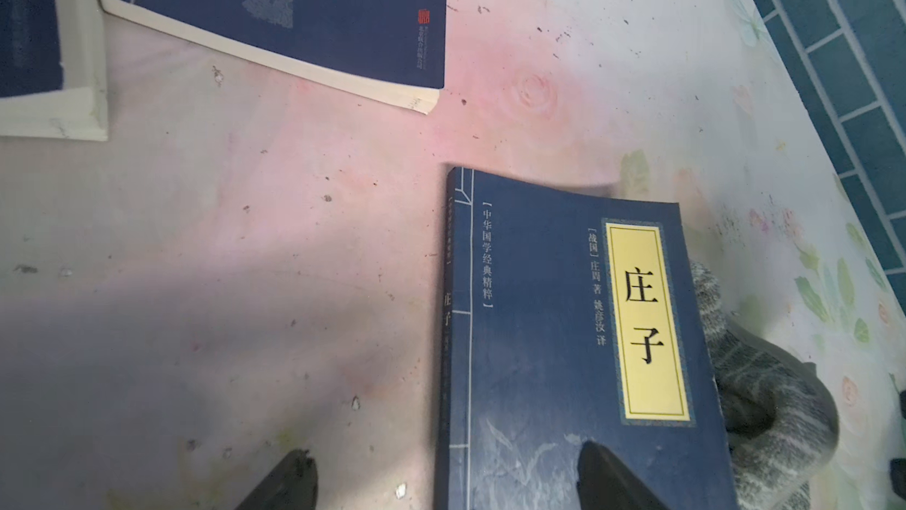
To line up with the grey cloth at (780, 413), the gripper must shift right.
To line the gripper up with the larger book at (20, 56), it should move 12cm left and 9cm up.
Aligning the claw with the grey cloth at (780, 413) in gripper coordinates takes 17cm right and 6cm down.
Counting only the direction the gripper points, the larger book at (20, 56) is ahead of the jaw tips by 5cm.
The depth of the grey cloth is 18cm.
